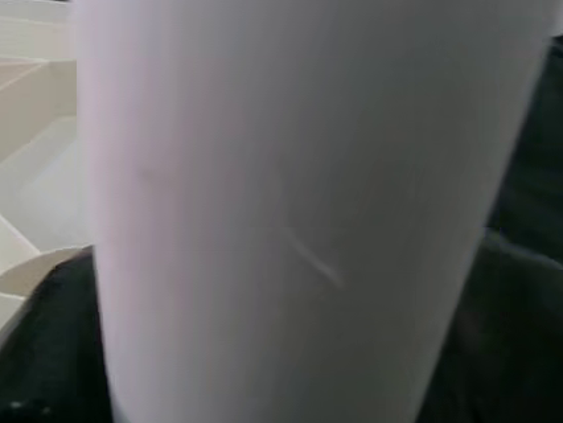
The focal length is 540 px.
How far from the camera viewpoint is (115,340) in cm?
5.8

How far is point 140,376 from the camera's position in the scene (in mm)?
57

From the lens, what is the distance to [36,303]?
6.4cm

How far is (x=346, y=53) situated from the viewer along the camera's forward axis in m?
0.046

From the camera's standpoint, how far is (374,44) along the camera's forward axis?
4.5cm

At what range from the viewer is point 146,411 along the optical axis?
0.189ft

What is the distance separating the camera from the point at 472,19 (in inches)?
1.79

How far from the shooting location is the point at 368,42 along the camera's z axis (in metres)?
0.045

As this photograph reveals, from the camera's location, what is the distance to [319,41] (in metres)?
0.046
